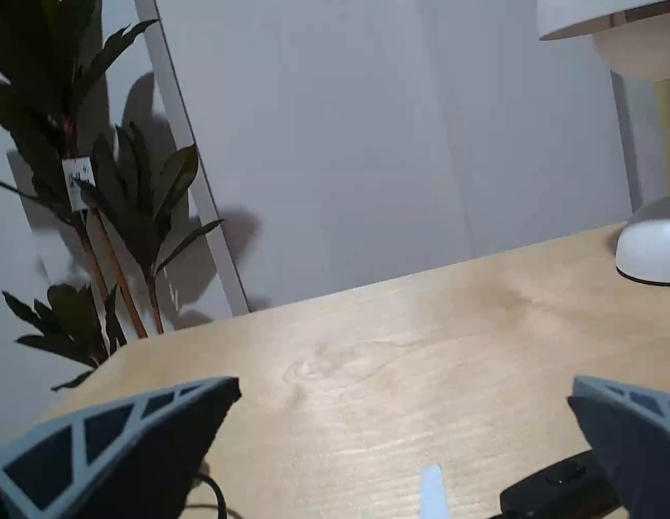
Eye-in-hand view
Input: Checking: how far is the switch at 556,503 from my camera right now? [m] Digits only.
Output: 0.19
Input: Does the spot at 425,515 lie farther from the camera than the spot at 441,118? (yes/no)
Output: no
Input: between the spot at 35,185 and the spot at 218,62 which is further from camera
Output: spot at 218,62
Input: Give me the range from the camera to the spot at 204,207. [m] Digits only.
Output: 1.58
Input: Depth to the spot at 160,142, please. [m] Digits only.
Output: 1.45
